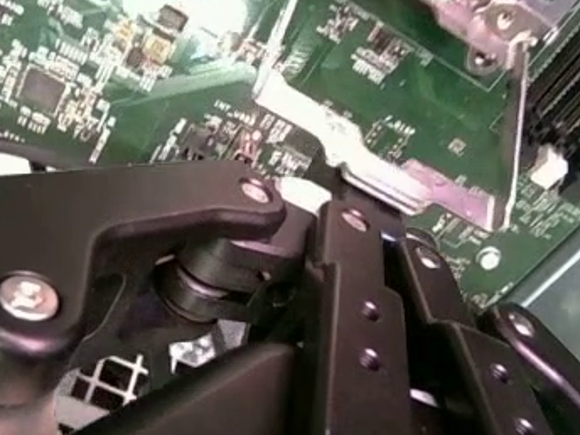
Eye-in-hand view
Input: What's the camera depth reading for the surface at (471, 226), in cm?
Output: 21.4 cm
Input: The surface at (21, 363) vs the surface at (552, 120), which is nearer the lens?
Output: the surface at (21, 363)
Input: Please compute the straight-line distance between the surface at (21, 363) and the surface at (552, 120). (Unit: cm)
Output: 16.0 cm
Input: For this image, determine the depth of the surface at (103, 434). (Unit: cm)
Output: 6.4 cm
Input: Let me know the depth of the surface at (567, 63). (Unit: cm)
Output: 17.6 cm
Input: Tell me how far into the scene the surface at (407, 93) sits, measured from the camera. (Unit: cm)
Output: 18.9 cm
Input: Estimate, in the real 3D scene, the distance from the surface at (567, 63) to the surface at (103, 434). (Unit: cm)
Output: 15.7 cm
Input: Estimate the camera's range to the surface at (16, 135). (Unit: cm)
Output: 20.2 cm
